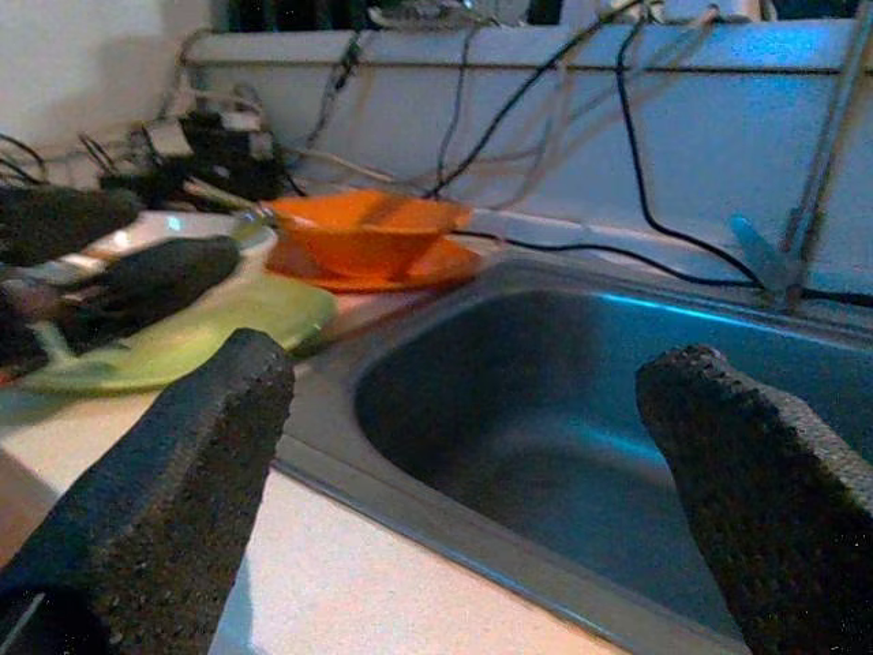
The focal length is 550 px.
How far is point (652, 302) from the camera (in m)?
0.489
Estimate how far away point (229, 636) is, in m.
0.173
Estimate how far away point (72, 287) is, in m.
0.182
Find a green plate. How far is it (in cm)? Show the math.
Pixel: (283, 307)
Edge pixels: (81, 394), (325, 292)
Size in the image = sqrt((325 - 81)**2 + (394 - 292)**2) = 264 px
True size ~ 16.9 cm
Distance = focal length * true size / size in the image = 550 * 16.9 / 264 = 35.2 cm
